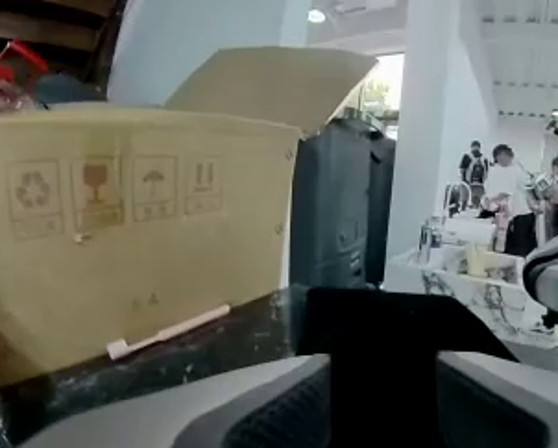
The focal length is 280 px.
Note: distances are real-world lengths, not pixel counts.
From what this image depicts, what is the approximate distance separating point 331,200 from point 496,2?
2.590 m

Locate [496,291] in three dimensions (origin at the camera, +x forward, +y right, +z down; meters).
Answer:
(0.602, 0.584, 0.198)

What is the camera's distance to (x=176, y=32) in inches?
43.06

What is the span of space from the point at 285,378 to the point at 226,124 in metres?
0.312

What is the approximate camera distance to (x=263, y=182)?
421 mm

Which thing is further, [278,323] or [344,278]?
[344,278]

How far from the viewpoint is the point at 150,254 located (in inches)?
13.22

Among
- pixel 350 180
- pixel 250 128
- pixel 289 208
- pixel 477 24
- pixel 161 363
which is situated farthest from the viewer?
pixel 477 24

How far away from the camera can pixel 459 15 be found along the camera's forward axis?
107.6 centimetres

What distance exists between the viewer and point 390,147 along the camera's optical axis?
1416mm

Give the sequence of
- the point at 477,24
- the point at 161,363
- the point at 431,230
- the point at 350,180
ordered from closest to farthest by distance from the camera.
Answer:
the point at 161,363 < the point at 431,230 < the point at 350,180 < the point at 477,24

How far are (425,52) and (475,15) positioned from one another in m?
1.690

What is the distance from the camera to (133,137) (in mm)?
286

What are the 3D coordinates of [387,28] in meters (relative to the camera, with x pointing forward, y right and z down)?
(2.868, 1.165, -2.454)

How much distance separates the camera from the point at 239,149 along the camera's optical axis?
1.227 feet

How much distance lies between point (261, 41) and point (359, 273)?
0.970m

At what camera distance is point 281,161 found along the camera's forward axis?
1.419ft

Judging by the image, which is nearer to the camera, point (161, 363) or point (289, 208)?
point (161, 363)

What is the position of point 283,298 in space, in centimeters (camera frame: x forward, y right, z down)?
(48.2, 0.5, 12.7)

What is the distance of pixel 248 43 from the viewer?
764 millimetres

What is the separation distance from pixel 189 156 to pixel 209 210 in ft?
0.244

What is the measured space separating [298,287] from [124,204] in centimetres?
33.2

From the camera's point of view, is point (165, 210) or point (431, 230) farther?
point (431, 230)
